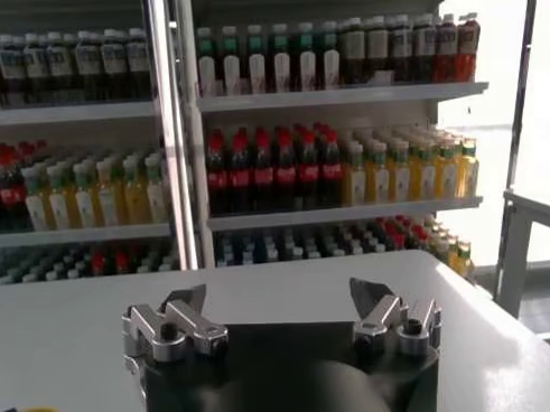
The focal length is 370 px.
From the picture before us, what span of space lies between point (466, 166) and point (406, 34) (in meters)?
0.445

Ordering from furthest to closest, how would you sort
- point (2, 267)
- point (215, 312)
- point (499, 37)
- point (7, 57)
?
1. point (499, 37)
2. point (2, 267)
3. point (7, 57)
4. point (215, 312)

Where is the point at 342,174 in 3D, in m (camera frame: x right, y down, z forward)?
(0.210, -0.100, 1.167)

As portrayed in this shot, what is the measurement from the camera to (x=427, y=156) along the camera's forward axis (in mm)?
1156

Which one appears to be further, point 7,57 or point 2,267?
point 2,267

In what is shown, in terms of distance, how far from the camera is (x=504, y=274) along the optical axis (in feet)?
3.492

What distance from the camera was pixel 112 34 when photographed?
41.52 inches

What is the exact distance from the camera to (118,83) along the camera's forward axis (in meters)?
1.081

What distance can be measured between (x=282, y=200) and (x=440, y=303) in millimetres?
713

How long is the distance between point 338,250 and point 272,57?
63.1 centimetres

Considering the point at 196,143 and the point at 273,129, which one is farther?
the point at 273,129

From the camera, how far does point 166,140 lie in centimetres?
96.6

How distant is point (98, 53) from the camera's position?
3.451 feet

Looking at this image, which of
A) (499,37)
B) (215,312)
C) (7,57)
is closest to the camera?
(215,312)

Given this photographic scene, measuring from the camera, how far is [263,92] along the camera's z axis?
3.640 ft

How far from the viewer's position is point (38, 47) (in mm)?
1037

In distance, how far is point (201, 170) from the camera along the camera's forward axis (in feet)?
3.653

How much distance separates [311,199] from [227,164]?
0.284 meters

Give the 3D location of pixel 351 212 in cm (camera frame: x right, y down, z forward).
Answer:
(23.5, 1.9, 115.4)

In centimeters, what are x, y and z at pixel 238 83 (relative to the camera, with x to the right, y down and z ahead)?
(-11.0, -36.2, 110.0)

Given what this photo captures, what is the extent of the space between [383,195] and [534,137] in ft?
3.800

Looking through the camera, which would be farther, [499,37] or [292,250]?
[499,37]

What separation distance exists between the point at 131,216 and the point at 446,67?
1068mm
